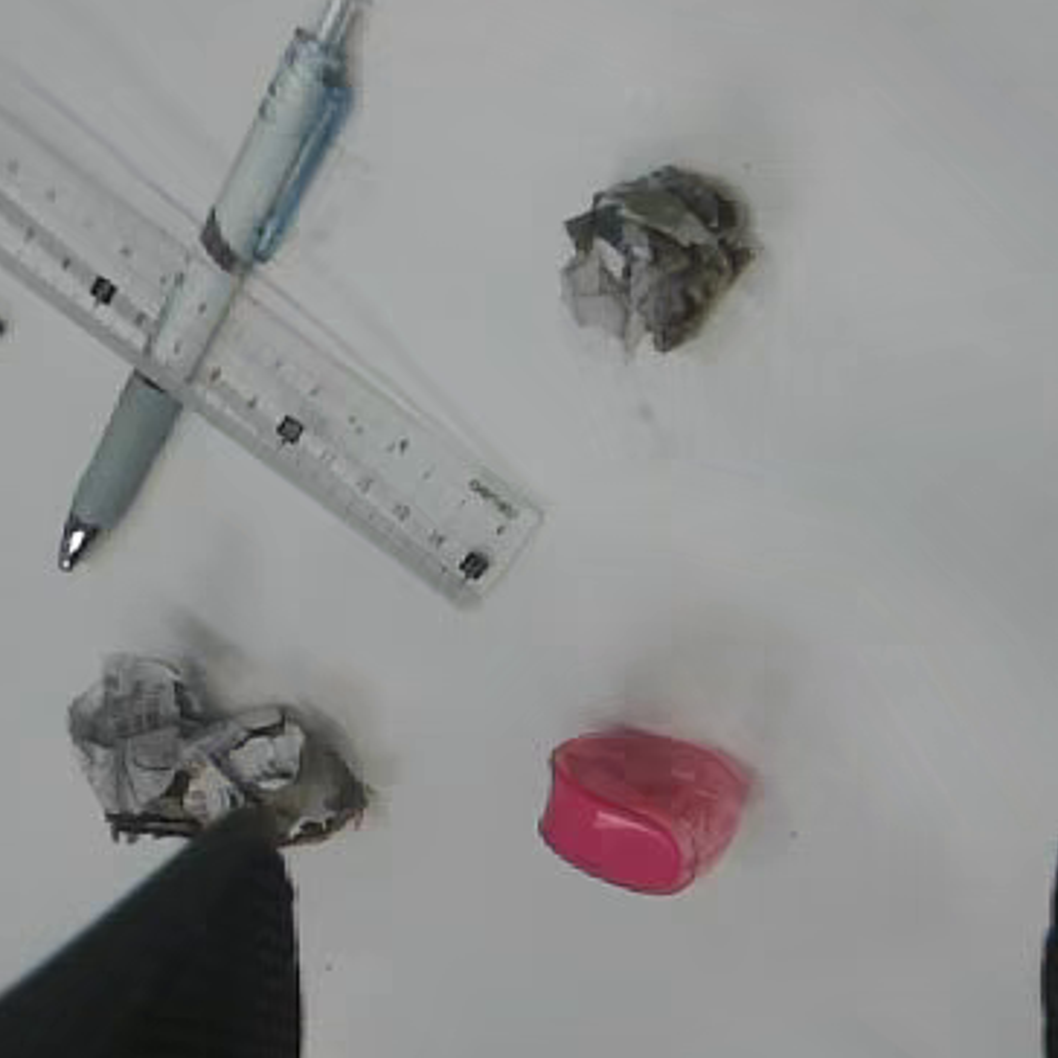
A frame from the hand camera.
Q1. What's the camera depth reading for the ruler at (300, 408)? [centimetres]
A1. 31.2 centimetres

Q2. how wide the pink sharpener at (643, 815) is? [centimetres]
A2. 3.9 centimetres

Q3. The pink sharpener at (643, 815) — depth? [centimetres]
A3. 27.9 centimetres

